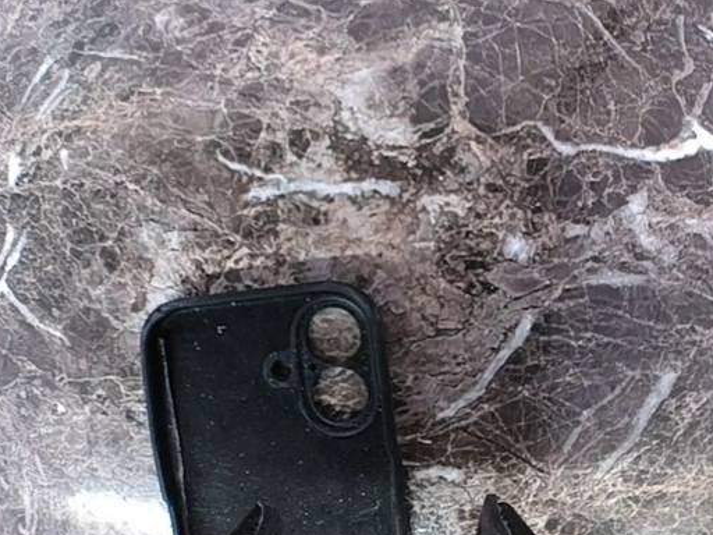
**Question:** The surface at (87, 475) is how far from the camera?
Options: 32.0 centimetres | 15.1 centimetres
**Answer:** 15.1 centimetres

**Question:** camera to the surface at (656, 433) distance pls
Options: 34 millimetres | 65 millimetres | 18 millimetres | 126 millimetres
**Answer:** 126 millimetres

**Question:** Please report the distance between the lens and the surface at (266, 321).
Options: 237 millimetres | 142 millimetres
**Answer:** 142 millimetres

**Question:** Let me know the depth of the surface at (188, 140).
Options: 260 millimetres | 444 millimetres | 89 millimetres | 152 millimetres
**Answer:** 152 millimetres

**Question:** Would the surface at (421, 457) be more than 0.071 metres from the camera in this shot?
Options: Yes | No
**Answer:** Yes

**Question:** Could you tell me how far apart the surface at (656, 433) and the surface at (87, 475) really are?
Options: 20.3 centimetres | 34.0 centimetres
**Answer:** 20.3 centimetres

